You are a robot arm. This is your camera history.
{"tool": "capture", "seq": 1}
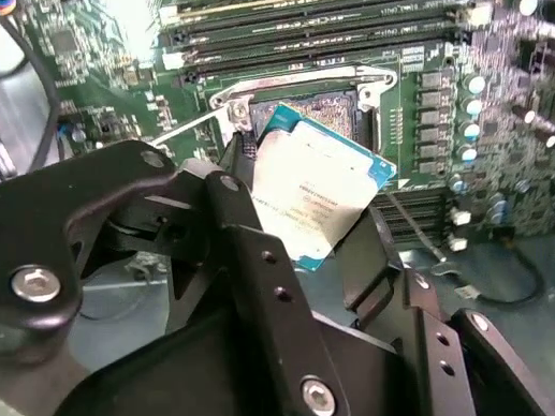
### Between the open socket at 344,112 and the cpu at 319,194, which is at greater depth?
open socket

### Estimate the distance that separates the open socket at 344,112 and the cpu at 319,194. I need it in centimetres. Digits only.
10.4

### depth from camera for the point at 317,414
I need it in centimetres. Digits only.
6.0

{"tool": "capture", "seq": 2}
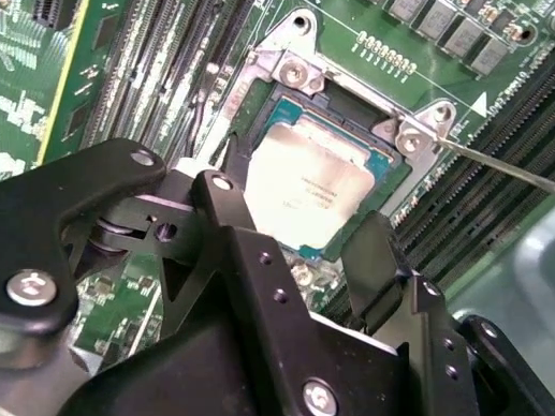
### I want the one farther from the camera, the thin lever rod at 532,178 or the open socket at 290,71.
open socket

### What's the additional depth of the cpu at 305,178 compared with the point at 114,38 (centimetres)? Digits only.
2.1

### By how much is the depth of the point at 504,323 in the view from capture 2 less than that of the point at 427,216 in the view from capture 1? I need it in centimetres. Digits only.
11.1

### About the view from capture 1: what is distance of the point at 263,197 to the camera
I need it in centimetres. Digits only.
15.2

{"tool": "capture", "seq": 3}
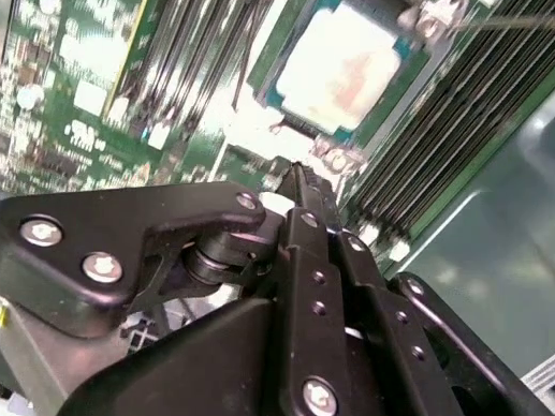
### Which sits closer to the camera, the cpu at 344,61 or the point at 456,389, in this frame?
point at 456,389

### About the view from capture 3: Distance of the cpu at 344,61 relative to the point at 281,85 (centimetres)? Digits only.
2.8

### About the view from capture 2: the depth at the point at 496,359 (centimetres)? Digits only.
10.5

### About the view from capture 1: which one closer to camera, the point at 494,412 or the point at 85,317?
point at 494,412

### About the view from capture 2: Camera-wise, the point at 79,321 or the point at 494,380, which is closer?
point at 494,380

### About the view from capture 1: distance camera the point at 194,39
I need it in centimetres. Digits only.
22.1

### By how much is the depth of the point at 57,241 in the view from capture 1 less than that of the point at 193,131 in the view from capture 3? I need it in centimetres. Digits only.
13.8

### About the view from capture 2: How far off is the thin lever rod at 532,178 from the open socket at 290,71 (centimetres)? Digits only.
7.6

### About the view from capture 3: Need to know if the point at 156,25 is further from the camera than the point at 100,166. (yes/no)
No.

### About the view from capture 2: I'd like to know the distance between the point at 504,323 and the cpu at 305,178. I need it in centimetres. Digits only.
9.7

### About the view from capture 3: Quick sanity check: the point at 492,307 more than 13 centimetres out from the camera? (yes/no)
Yes.

